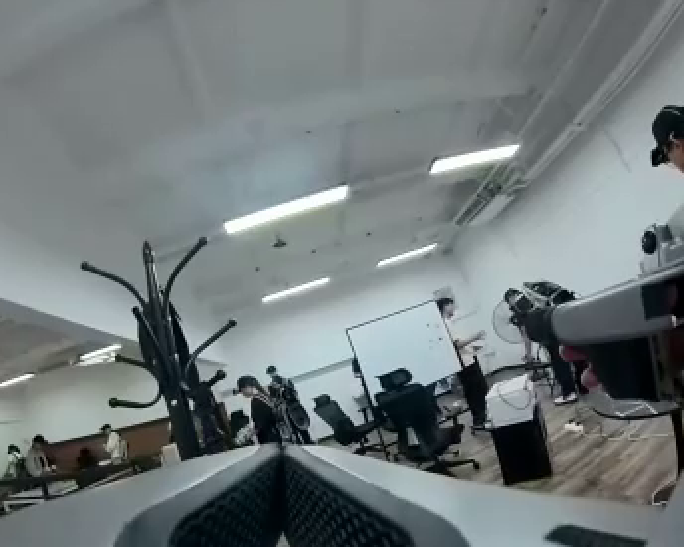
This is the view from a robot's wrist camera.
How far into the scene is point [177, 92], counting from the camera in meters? 2.03 meters
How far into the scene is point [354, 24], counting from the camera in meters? 2.17 meters
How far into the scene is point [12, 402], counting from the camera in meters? 3.18 meters
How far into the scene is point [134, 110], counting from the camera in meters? 1.95 meters
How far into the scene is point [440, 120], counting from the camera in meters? 3.61 meters
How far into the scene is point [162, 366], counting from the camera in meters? 0.54 meters
